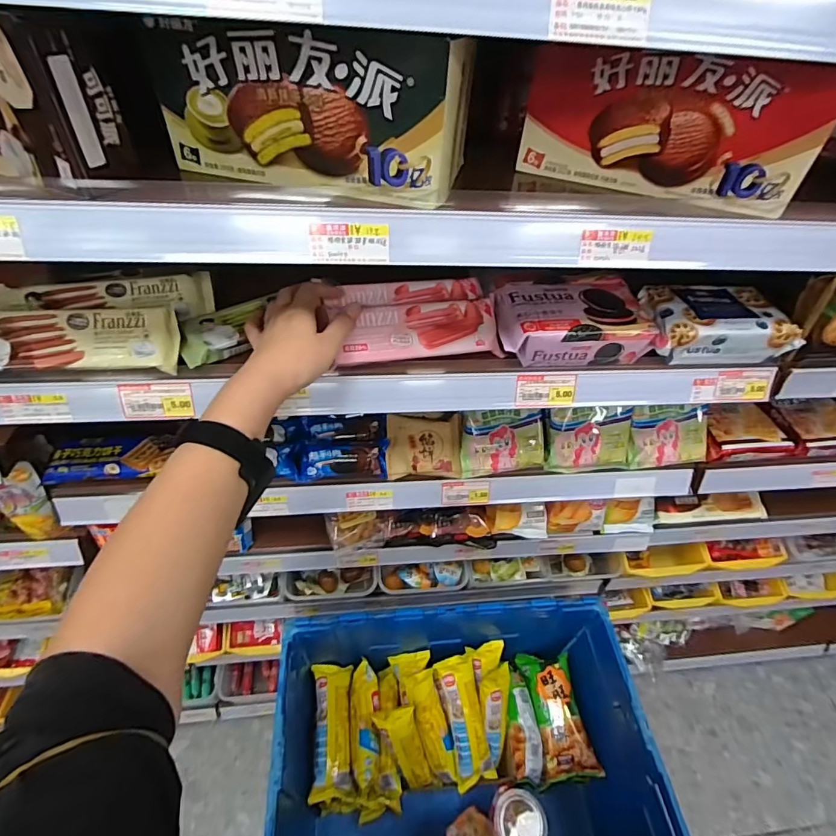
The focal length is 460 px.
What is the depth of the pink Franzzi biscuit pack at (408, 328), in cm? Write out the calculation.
Edges: (340, 350), (498, 336)
Physical size ≈ 17.7 cm
Size in pixels = √((498 - 340)² + (350 - 336)²) = 159 px
Distance = focal length · physical size / size in pixels = 460 · 17.7 / 159 = 51.2 cm
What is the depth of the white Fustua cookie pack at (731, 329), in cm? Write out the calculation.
Edges: (638, 294), (804, 341)
Physical size ≈ 20.7 cm
Size in pixels = √((804 - 638)² + (341 - 294)²) = 173 px
Distance = focal length · physical size / size in pixels = 460 · 20.7 / 173 = 55.0 cm
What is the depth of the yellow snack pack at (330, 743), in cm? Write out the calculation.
Edges: (333, 664), (329, 804)
Physical size ≈ 25.2 cm
Size in pixels = √((333 - 329)² + (804 - 664)²) = 140 px
Distance = focal length · physical size / size in pixels = 460 · 25.2 / 140 = 82.8 cm
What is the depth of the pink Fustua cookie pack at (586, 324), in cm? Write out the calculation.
Edges: (497, 332), (655, 324)
Physical size ≈ 18.4 cm
Size in pixels = √((655 - 497)² + (332 - 324)²) = 158 px
Distance = focal length · physical size / size in pixels = 460 · 18.4 / 158 = 53.6 cm
